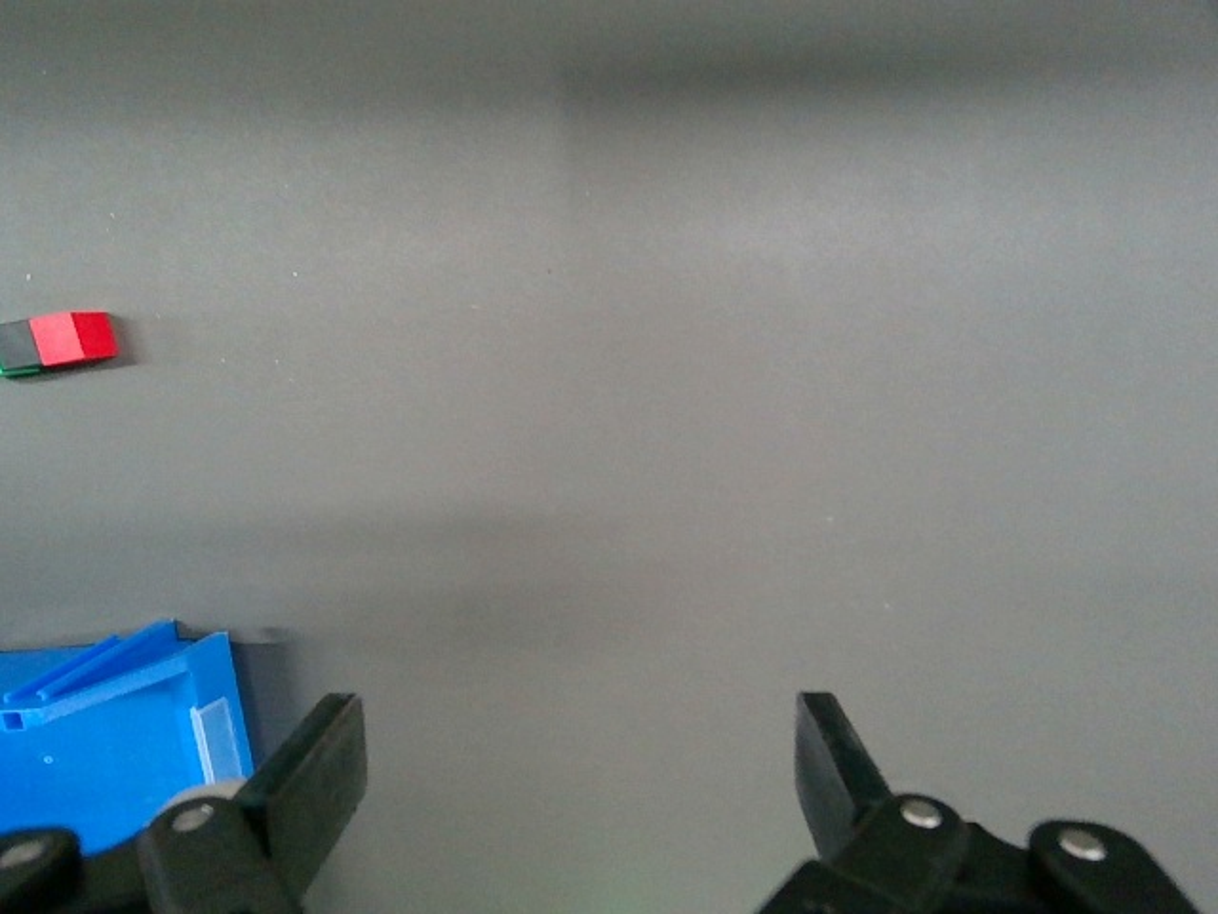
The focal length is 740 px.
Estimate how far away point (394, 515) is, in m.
0.60
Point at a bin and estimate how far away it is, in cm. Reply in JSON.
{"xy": [115, 745], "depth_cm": 64.5}
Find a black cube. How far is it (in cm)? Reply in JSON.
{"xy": [16, 343], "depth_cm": 55.5}
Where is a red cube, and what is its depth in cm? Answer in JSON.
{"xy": [75, 337], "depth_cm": 55.1}
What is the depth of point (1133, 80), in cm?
50.3
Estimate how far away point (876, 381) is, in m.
0.56
